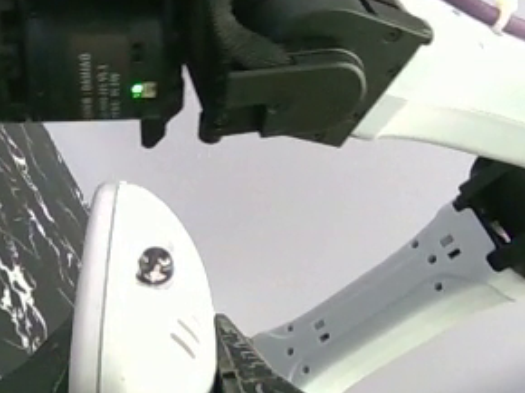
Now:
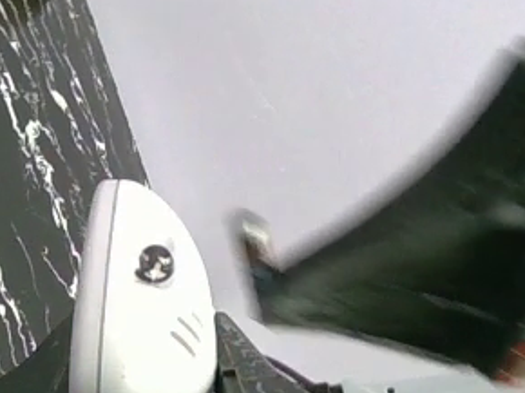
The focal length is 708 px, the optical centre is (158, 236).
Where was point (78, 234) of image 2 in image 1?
[7, 248]
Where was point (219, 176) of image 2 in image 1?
[150, 172]
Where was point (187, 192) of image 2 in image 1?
hidden
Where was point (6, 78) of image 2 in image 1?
out of view
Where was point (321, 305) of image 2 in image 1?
hidden
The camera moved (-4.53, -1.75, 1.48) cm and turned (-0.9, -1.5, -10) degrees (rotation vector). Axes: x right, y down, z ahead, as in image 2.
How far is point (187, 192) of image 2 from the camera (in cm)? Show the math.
Same point in image 1: hidden, so can't triangulate
Depth by eye: about 84.9 cm
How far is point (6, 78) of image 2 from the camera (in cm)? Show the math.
Same point in image 1: out of view, so can't triangulate
Depth by eye: about 52.0 cm
